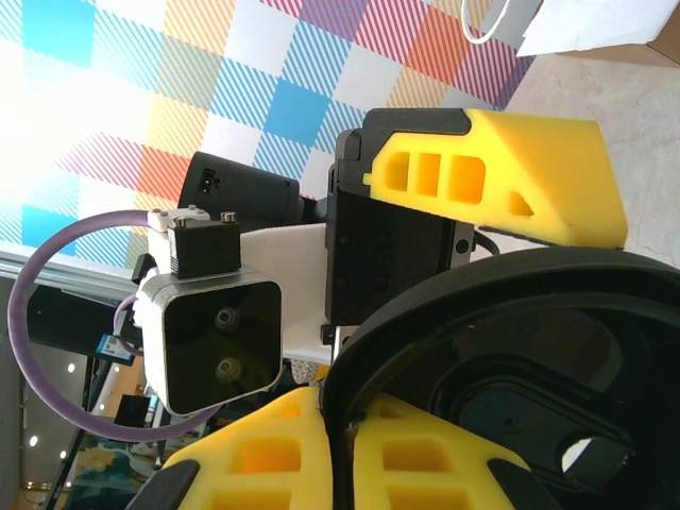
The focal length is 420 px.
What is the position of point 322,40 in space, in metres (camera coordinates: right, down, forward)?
(-0.019, -0.319, 0.615)

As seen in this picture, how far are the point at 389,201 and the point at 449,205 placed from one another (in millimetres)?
24

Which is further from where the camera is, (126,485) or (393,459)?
(126,485)

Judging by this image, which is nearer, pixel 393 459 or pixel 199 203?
pixel 393 459

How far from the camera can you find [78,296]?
2.736 feet

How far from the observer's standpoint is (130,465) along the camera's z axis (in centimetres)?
337.4

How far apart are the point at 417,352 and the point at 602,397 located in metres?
0.052

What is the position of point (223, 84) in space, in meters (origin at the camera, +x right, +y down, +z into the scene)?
(-0.169, -0.261, 0.630)

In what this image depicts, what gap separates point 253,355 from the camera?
5.74 inches

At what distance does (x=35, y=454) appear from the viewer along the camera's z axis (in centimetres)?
321.5

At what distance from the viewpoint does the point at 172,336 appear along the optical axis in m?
0.126

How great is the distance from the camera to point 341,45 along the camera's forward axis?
62.2 centimetres

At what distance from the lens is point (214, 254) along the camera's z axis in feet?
0.444

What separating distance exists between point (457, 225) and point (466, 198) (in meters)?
0.065

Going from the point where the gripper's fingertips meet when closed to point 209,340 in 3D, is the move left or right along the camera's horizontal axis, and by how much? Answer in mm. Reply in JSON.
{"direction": "left", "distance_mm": 42}

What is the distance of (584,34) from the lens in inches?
17.16

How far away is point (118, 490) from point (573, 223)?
4138 millimetres

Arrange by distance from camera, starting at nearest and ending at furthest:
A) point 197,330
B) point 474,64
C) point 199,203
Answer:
point 197,330 < point 199,203 < point 474,64

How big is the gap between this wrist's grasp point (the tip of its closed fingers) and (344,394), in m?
0.017

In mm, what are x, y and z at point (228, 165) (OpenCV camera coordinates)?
(-55, -47, 216)

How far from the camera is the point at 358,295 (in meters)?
0.158

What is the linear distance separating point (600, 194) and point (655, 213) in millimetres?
389

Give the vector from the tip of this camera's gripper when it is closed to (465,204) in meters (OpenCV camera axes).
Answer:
(0.029, -0.047, 0.006)

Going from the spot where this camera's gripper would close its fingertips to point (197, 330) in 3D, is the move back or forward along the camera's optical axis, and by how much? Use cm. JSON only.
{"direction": "forward", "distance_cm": 3.8}

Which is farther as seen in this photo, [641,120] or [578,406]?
[641,120]

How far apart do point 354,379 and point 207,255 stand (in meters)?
0.077

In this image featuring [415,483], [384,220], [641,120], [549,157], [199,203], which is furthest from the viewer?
[641,120]
